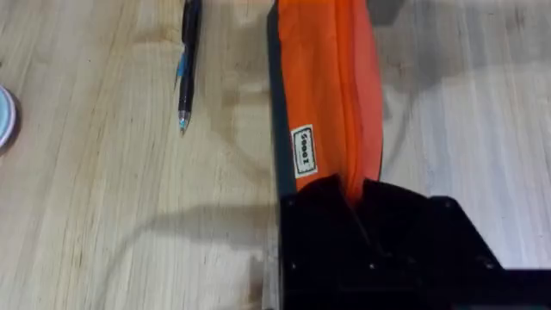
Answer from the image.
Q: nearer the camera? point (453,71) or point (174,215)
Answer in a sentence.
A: In the depth comparison of point (453,71) and point (174,215), the closer one is point (174,215).
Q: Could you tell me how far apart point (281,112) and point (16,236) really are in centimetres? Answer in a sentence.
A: The 3D distance between point (281,112) and point (16,236) comes to 24.0 cm.
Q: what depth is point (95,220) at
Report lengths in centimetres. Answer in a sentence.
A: The range from the camera to point (95,220) is 25.7 cm.
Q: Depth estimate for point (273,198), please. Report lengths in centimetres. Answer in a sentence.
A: The distance between the lens and point (273,198) is 26.6 cm.
